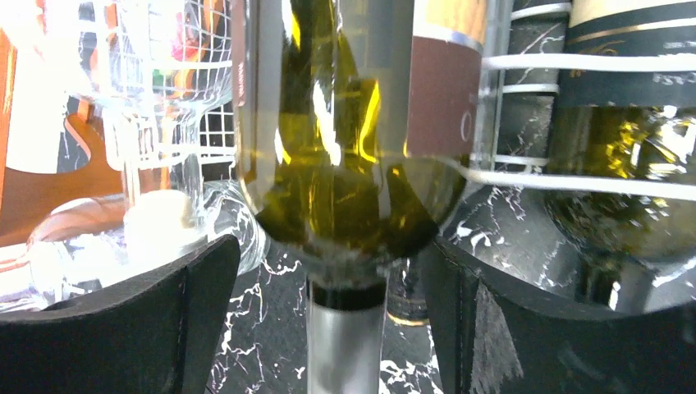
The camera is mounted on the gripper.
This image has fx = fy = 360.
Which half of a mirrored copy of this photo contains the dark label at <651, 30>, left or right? left
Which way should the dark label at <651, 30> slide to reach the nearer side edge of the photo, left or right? right
